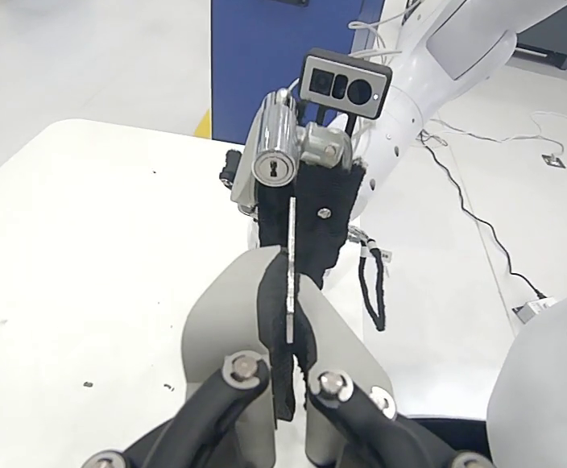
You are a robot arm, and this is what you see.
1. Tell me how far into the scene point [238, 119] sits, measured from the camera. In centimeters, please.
129.5 cm.
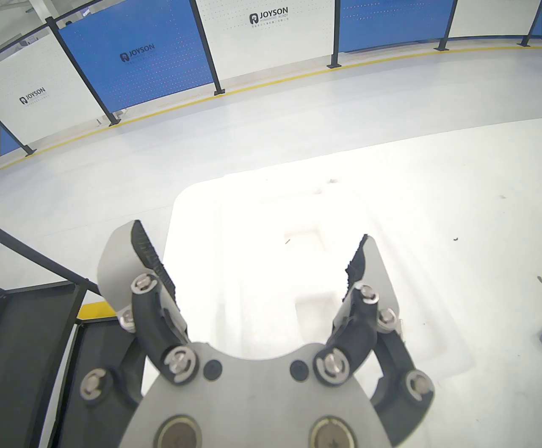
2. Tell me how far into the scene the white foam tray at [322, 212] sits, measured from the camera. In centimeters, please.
27.0 cm.
